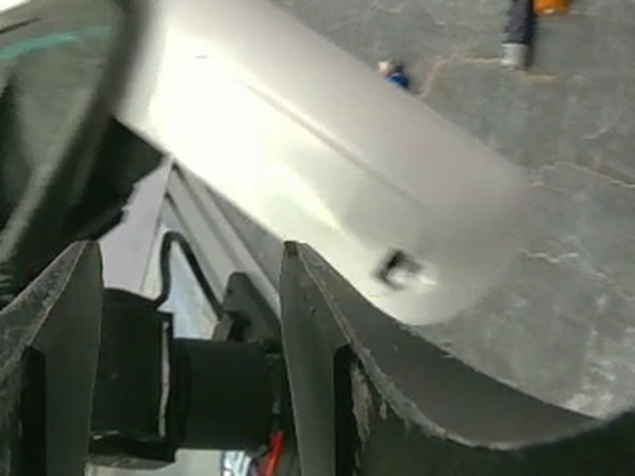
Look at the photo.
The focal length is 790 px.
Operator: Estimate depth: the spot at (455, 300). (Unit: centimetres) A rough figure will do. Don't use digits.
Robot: Sixteen centimetres
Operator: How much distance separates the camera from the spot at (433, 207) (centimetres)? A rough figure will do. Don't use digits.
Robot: Fifteen centimetres
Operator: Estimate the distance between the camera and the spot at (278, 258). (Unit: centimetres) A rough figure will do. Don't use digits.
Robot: Fifty-one centimetres
